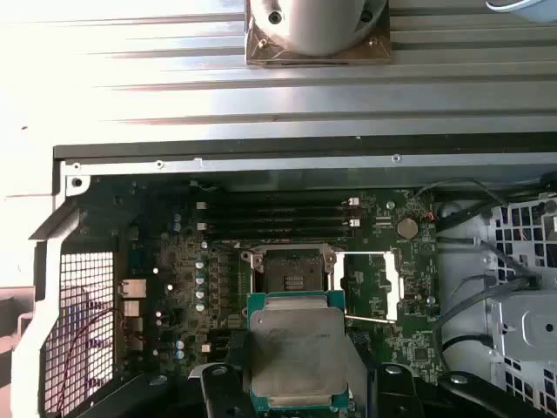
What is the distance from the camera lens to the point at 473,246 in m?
0.355

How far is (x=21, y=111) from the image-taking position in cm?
38.0

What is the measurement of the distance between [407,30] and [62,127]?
39.9cm

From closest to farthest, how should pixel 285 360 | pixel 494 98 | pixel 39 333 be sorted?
pixel 285 360 < pixel 39 333 < pixel 494 98

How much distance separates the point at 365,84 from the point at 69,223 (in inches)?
12.46

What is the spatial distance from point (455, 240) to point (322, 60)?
0.237 meters

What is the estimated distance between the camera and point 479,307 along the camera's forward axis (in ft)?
1.137

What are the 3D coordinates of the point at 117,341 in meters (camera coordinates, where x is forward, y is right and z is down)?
(0.310, -0.144, 0.117)

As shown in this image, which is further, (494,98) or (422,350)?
(494,98)

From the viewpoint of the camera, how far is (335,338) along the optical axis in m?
0.157

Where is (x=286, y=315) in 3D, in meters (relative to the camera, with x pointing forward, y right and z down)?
(0.158, 0.005, 0.047)

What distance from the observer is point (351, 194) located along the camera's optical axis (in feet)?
1.133

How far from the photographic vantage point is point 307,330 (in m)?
0.158

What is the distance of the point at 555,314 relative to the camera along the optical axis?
10.03 inches

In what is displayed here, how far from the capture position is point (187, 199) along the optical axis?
1.149 feet

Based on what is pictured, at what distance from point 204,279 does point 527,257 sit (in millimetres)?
296

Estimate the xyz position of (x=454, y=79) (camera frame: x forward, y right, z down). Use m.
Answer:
(0.374, 0.195, -0.146)

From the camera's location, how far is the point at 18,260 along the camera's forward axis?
0.716 feet

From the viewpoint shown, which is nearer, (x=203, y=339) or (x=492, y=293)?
(x=492, y=293)

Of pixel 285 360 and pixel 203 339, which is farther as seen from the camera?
pixel 203 339

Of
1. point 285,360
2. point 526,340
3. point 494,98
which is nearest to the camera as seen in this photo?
point 285,360

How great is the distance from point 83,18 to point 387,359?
493 millimetres

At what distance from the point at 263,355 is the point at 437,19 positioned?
0.407 m
